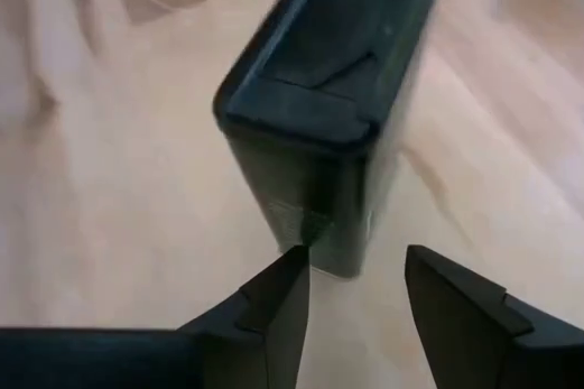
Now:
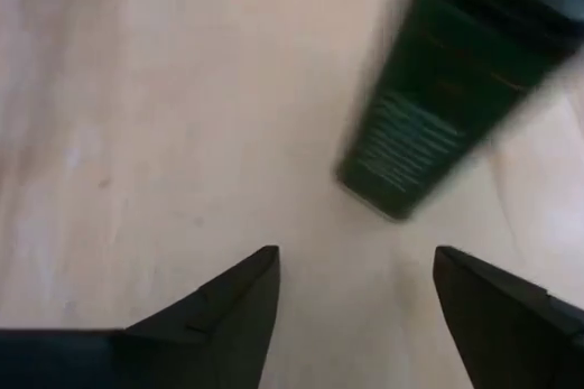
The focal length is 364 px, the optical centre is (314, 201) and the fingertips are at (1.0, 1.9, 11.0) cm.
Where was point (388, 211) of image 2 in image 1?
[338, 274]
